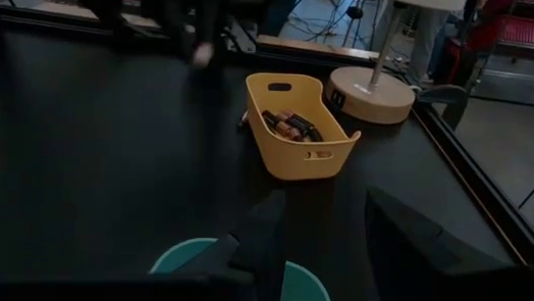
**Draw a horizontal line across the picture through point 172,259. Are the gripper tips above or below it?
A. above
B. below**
A.

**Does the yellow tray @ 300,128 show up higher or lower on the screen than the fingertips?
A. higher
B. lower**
A.

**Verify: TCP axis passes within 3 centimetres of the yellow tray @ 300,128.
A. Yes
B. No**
B.

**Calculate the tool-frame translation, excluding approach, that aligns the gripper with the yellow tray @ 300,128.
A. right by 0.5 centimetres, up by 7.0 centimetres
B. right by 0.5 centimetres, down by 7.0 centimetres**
B.

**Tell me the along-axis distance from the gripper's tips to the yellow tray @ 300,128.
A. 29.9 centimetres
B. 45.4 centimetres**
A.

